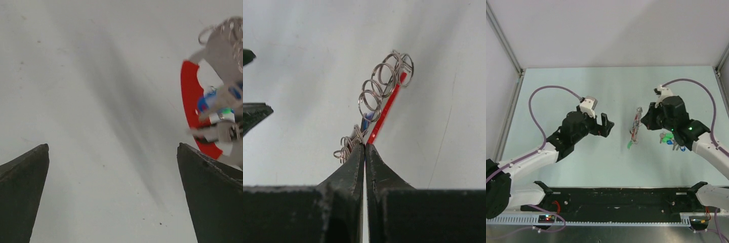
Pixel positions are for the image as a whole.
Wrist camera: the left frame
What's the approach distance from the fingertips to the keys seen at column 223, row 103?
65mm

Looking at the image, does the keys seen at column 223, row 103 sit to the right of the end effector?
Yes

